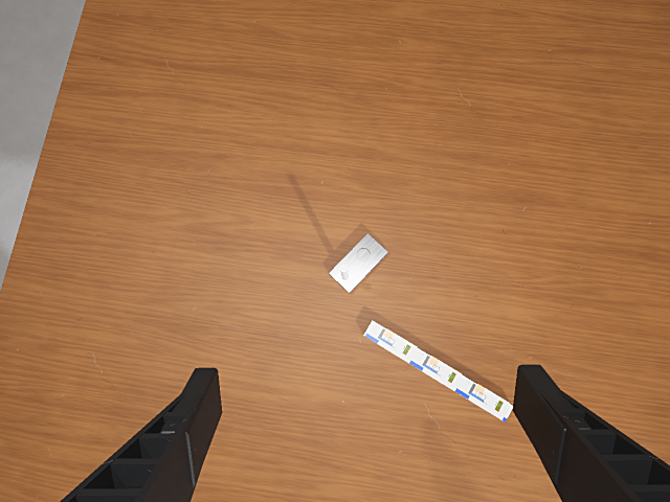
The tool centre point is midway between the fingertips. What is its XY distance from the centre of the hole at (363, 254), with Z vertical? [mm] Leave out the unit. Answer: 112
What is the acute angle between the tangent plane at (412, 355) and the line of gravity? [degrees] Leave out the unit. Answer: 90
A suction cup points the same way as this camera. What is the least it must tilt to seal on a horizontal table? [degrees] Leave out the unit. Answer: 12
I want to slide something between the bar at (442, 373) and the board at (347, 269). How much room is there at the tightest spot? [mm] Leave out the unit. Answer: 37
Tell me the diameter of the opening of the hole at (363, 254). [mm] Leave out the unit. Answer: 15
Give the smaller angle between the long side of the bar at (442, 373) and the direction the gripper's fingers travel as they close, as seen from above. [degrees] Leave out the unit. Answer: 32
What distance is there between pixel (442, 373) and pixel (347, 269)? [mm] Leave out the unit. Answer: 147
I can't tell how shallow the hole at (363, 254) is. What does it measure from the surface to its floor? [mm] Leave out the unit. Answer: 5
